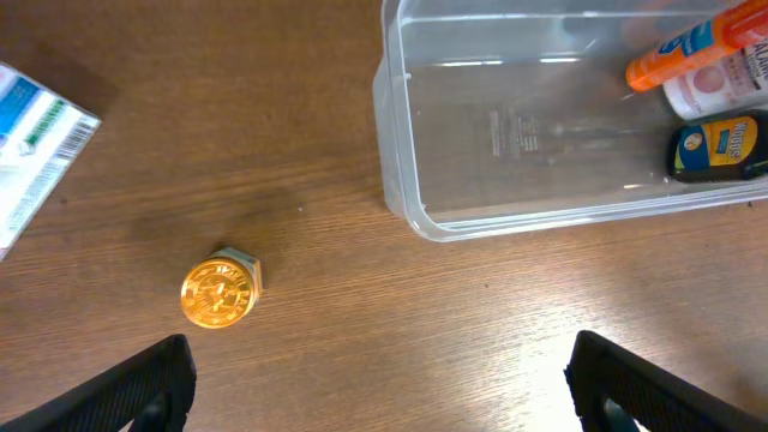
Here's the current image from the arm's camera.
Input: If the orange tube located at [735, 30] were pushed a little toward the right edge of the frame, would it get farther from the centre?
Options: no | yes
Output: yes
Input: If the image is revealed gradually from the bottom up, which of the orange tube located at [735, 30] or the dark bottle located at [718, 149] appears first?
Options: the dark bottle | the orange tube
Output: the dark bottle
